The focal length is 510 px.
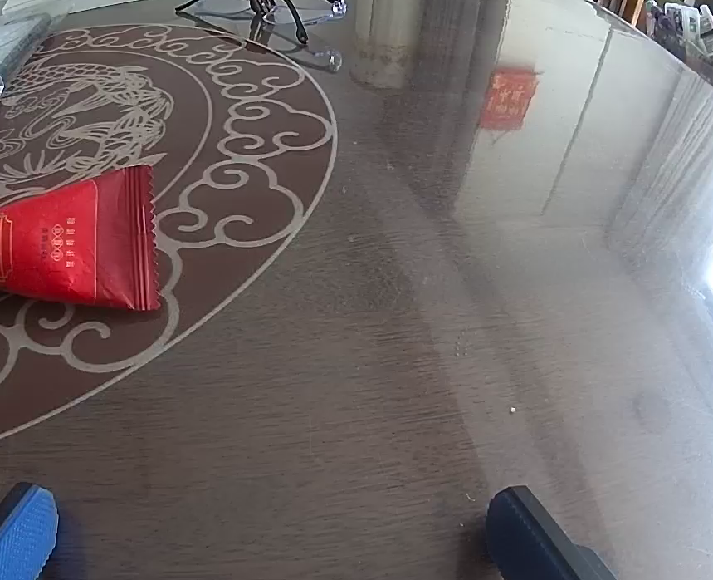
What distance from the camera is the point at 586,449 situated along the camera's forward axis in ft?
0.432

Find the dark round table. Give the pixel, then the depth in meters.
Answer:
(468,313), 0.159 meters

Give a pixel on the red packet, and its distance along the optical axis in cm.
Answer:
(28,254), 12.5 cm

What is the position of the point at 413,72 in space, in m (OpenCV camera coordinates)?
(0.037, -0.126, 0.279)

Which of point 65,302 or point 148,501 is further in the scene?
point 65,302

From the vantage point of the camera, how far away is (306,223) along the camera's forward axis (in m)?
0.176

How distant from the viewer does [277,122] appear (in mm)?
221

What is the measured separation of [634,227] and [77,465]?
233mm

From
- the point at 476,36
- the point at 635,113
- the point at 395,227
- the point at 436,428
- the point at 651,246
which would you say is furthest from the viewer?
the point at 476,36

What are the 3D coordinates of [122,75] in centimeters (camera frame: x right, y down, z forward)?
(-12.5, -12.4, 24.7)

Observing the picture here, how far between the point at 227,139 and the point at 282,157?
0.027 m

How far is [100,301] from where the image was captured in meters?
0.135

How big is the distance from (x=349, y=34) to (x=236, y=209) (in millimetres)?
200

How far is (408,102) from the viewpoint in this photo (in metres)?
0.250

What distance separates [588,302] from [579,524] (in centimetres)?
8.2

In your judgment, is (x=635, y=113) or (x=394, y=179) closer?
(x=394, y=179)

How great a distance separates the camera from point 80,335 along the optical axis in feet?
0.436

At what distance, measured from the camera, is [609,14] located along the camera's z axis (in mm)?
549

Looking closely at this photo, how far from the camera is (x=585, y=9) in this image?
20.77 inches
